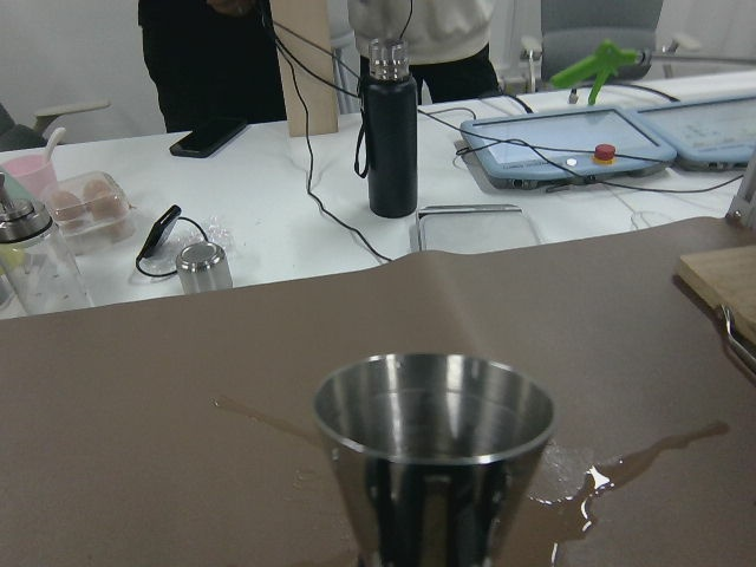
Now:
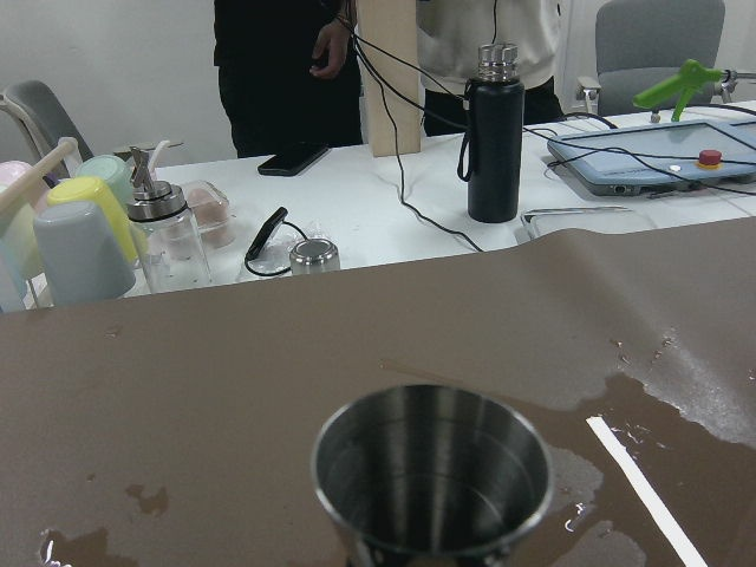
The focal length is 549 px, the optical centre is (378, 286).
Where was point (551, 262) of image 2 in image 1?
[401, 288]
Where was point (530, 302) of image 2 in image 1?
[372, 332]
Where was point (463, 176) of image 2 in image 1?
[360, 173]
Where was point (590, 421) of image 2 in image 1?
hidden
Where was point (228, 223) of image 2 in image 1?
[127, 217]
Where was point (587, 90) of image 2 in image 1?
[530, 51]
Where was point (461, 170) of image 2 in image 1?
[357, 167]
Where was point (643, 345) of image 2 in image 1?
hidden
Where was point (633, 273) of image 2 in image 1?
[474, 301]
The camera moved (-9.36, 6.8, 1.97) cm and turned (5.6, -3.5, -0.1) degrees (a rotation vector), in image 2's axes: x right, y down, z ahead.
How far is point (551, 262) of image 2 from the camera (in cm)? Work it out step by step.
In image 1: (401, 288)
Lens distortion: small
Corrected for the turn = (401, 288) rotated by (-5.6, 3.5, 0.1) degrees = (435, 342)
Disparity in x = 435 - 551 = -116 px
Pixels from centre = 435 - 378 = 57 px
Depth = (focal length · move right - pixels from centre · move ahead) / disparity = (549 · (-9.36) - 57 · 1.97) / (-116) = (-5138.64 - 112.29) / (-116) = -5250.93 / (-116) = 45.3 cm
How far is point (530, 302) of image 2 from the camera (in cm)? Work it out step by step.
In image 1: (372, 332)
Lens distortion: small
Corrected for the turn = (372, 332) rotated by (-5.6, 3.5, 0.1) degrees = (406, 387)
Disparity in x = 406 - 530 = -124 px
Pixels from centre = 406 - 378 = 28 px
Depth = (focal length · move right - pixels from centre · move ahead) / disparity = (549 · (-9.36) - 28 · 1.97) / (-124) = (-5138.64 - 55.16) / (-124) = -5193.8 / (-124) = 41.9 cm
